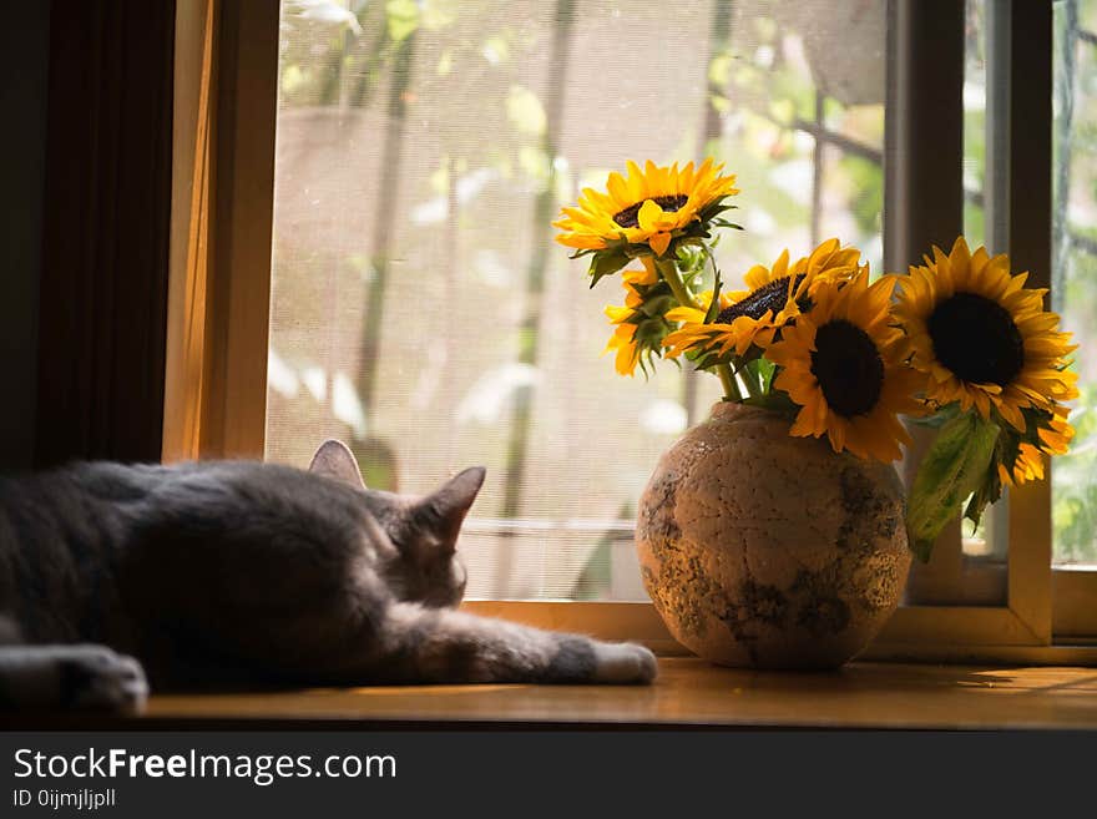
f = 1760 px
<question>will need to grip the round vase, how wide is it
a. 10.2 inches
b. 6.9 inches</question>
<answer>b.</answer>
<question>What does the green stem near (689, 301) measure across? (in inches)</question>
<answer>0.5 inches</answer>
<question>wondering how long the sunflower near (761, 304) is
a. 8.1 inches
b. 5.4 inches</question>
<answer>b.</answer>
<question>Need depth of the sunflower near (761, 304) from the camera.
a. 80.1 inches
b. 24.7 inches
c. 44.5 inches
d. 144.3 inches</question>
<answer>c.</answer>
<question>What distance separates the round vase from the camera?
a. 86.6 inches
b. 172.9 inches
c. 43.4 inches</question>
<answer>c.</answer>
